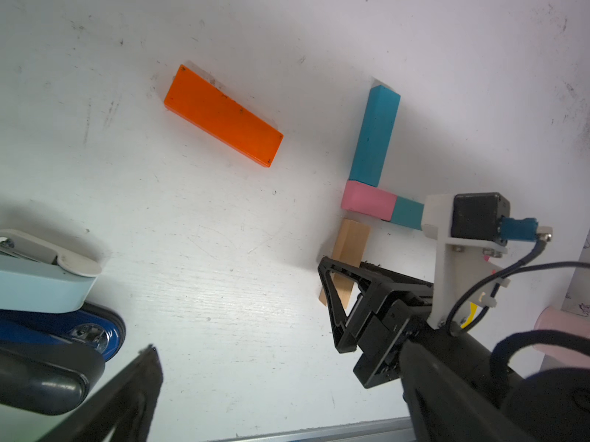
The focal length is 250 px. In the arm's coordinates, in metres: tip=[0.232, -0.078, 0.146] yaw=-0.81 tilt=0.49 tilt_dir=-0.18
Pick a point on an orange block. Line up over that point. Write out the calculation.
Orange block: at (194, 98)
Spot straight below the gripper: (223, 250)
Offset right in the picture ~ -0.018 m
Offset up in the picture ~ 0.115 m
Picture right, in the arm's axes = (cos(yaw), sin(yaw)) = (cos(-0.81), sin(-0.81)) = (0.689, -0.724)
Picture up, in the arm's axes = (-sin(yaw), cos(yaw)) = (0.724, 0.689)
Move = offset right * picture right + offset up * picture up = -0.018 * (0.689, -0.724) + 0.115 * (0.724, 0.689) = (0.071, 0.092) m
Target = tip + move = (0.232, -0.078) + (0.071, 0.092) = (0.303, 0.014) m
Distance to move = sqrt(0.071**2 + 0.092**2) = 0.116 m
Lined up before moving (within 0.02 m)? 0.116 >= 0.02, so no
